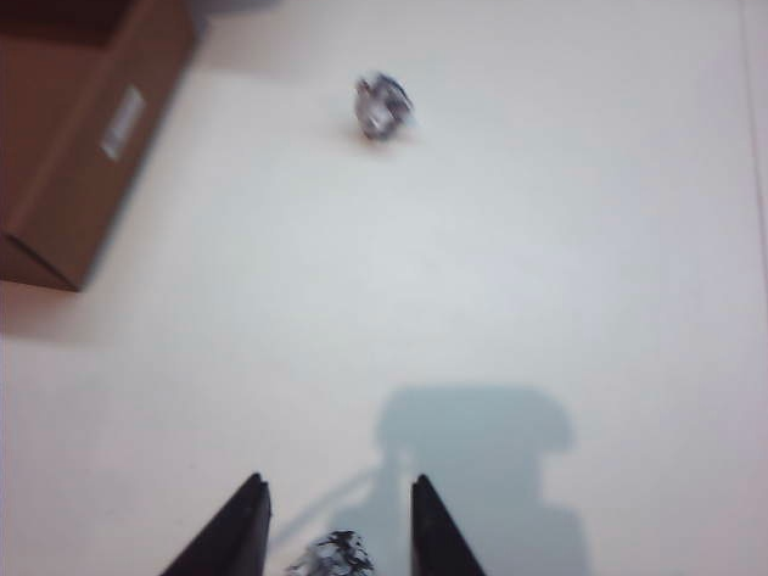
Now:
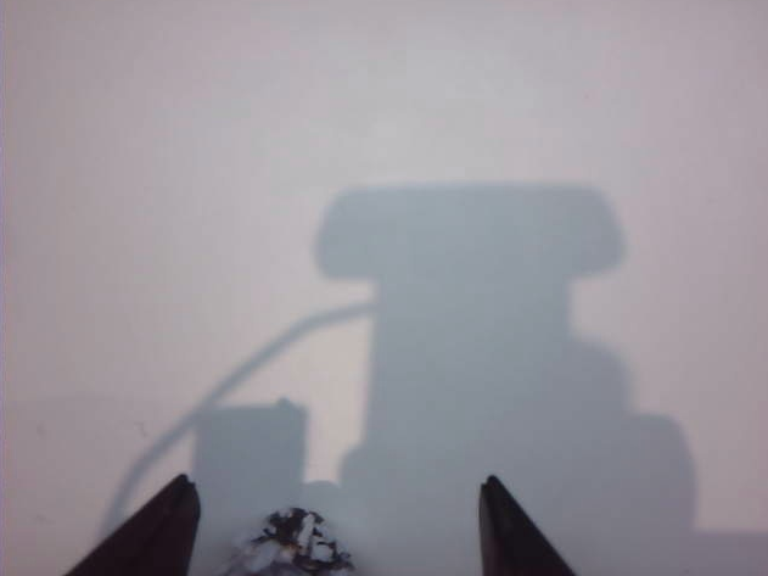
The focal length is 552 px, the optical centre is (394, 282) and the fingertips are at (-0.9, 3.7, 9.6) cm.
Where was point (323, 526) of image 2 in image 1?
[362, 541]
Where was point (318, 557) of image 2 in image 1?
[358, 556]
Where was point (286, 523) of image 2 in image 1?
[342, 534]
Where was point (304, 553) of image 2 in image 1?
[351, 553]
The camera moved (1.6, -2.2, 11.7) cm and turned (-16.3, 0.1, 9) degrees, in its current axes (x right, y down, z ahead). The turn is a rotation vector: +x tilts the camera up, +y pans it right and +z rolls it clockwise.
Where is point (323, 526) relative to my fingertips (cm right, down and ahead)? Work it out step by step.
Match in image 1: (362, 541)
Lens distortion: small
Without the rotation = (362, 541) rotated by (16.3, -0.1, -9) degrees = (390, 370)
Disparity in y = 370 - 526 = -156 px
Pixels from centre = 370 - 282 = 88 px
Depth = (focal length · move down - pixels from centre · move ahead) / disparity = (552 · (-2.2) - 88 · 11.7) / (-156) = (-1214.4 - 1029.6) / (-156) = -2244 / (-156) = 14.4 cm
Right of the camera = (x - centre x) · depth / focal length = (323 - 394) · 14.4 / 552 = -1.9 cm
Down from the camera = (y - centre y) · depth / focal length = (526 - 282) · 14.4 / 552 = 6.4 cm
Offset = (right, down, depth) - fingertips = (-1.9, 6.4, 14.4) - (-0.9, 3.7, 9.6) = (-1.0, 2.7, 4.8) cm
Between the fingers? no
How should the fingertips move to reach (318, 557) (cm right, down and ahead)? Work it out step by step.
Match in image 1: (358, 556)
Lens distortion: small
Without the rotation = (358, 556) rotated by (16.3, -0.1, -9) degrees = (388, 383)
Disparity in y = 383 - 557 = -174 px
Pixels from centre = 383 - 282 = 101 px
Depth = (focal length · move down - pixels from centre · move ahead) / disparity = (552 · (-2.2) - 101 · 11.7) / (-174) = (-1214.4 - 1181.7) / (-174) = -2396.1 / (-174) = 13.8 cm
Right of the camera = (x - centre x) · depth / focal length = (318 - 394) · 13.8 / 552 = -1.9 cm
Down from the camera = (y - centre y) · depth / focal length = (557 - 282) · 13.8 / 552 = 6.9 cm
Offset = (right, down, depth) - fingertips = (-1.9, 6.9, 13.8) - (-0.9, 3.7, 9.6) = (-1.0, 3.2, 4.2) cm
Between the fingers? no
